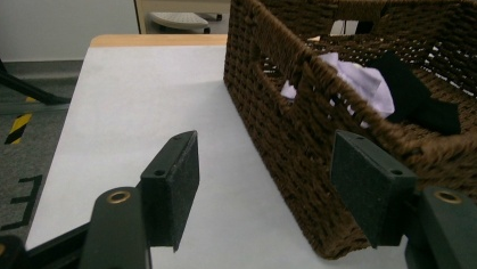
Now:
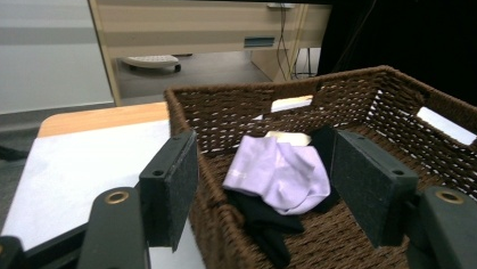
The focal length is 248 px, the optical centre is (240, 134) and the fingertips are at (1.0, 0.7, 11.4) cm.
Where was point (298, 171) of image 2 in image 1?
[361, 87]
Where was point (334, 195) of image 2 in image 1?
[397, 113]
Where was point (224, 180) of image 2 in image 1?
[282, 90]
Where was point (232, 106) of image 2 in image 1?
[293, 19]
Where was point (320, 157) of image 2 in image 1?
[383, 79]
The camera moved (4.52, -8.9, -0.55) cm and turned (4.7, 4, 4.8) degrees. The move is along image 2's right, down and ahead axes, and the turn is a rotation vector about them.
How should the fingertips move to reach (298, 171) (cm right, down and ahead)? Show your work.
Same point in image 1: (361, 87)
Lens distortion: small
With the camera's turn undone = (361, 87) rotated by (-4.7, -4, -4.8) degrees = (336, 100)
Disparity in y = 100 − 171 = -71 px
Pixels from centre = 100 − 134 = -34 px
Depth = (focal length × move down − pixels from centre × move ahead) / disparity = (248 × (-8.9) − (-34) × (-0.55)) / (-71) = (-2207.2 − 18.7) / (-71) = -2225.9 / (-71) = 31.4 cm
Right of the camera = (x − centre x) × depth / focal length = (298 − 240) × 31.4 / 248 = 7.3 cm
Down from the camera = (y − centre y) × depth / focal length = (171 − 134) × 31.4 / 248 = 4.7 cm
Offset = (right, down, depth) − fingertips = (7.3, 4.7, 31.4) − (1.0, 0.7, 11.4) = (6.3, 4.0, 20.0) cm
Between the fingers? no
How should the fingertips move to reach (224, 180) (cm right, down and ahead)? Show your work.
Same point in image 1: (282, 90)
Lens distortion: small
With the camera's turn undone = (282, 90) rotated by (-4.7, -4, -4.8) degrees = (261, 108)
Disparity in y = 108 − 180 = -72 px
Pixels from centre = 108 − 134 = -26 px
Depth = (focal length × move down − pixels from centre × move ahead) / disparity = (248 × (-8.9) − (-26) × (-0.55)) / (-72) = (-2207.2 − 14.3) / (-72) = -2221.5 / (-72) = 30.9 cm
Right of the camera = (x − centre x) × depth / focal length = (224 − 240) × 30.9 / 248 = -2.0 cm
Down from the camera = (y − centre y) × depth / focal length = (180 − 134) × 30.9 / 248 = 5.7 cm
Offset = (right, down, depth) − fingertips = (-2.0, 5.7, 30.9) − (1.0, 0.7, 11.4) = (-3.0, 5.0, 19.5) cm
Between the fingers? no
